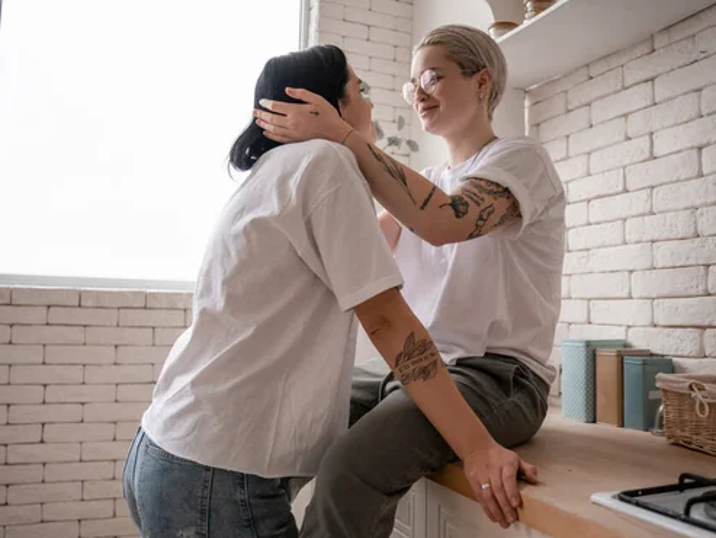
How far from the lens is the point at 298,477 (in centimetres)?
122

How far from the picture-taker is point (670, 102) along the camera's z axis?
1865 mm

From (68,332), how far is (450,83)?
183 centimetres

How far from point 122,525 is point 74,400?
0.54 metres

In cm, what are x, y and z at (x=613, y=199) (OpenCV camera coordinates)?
(80, -22, 205)

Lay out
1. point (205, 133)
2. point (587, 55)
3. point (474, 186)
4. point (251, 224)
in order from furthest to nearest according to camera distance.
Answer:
point (205, 133)
point (587, 55)
point (474, 186)
point (251, 224)

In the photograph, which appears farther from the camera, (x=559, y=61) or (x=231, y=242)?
(x=559, y=61)

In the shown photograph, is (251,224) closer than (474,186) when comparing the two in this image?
Yes

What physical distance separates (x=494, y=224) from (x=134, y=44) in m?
2.29

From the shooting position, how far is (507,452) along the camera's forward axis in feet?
3.85

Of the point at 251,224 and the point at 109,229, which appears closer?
the point at 251,224

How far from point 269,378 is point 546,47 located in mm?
1483

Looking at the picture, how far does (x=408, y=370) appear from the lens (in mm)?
1161

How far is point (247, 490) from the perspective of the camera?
1101mm

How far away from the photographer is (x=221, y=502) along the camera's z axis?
3.57 feet

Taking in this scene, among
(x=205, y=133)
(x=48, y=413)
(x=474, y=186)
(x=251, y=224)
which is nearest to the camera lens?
(x=251, y=224)

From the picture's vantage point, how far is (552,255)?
1578 mm

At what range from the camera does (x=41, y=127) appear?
2.88 metres

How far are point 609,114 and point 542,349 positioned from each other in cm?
96

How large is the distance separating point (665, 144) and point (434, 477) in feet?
3.90

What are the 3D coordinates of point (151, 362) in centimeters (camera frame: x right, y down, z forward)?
(-85, 38, 276)

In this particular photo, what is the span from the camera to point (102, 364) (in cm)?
269

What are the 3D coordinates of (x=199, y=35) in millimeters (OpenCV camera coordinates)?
(-749, -1105, 3174)
